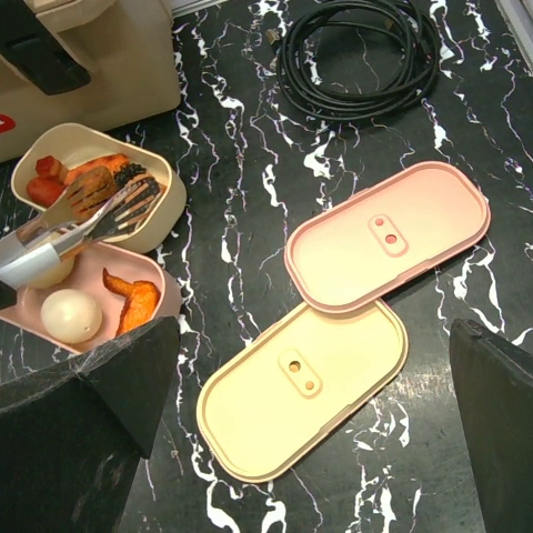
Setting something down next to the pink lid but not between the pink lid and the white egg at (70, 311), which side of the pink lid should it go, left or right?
right

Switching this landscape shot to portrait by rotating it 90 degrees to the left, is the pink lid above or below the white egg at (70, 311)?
above

